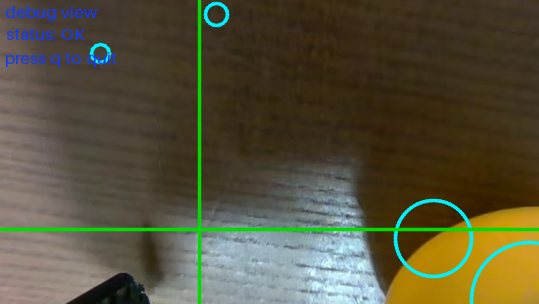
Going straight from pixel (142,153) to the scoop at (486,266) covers 8 centimetres.
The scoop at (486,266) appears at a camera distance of 6 centimetres.
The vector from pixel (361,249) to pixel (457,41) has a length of 5 centimetres.
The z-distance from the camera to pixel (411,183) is 9 centimetres.
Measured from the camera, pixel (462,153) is 8 centimetres away.
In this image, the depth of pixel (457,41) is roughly 7 centimetres.
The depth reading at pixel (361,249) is 9 centimetres.
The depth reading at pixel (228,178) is 9 centimetres.
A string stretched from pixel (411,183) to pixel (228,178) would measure 4 centimetres.
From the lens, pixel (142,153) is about 9 centimetres away.
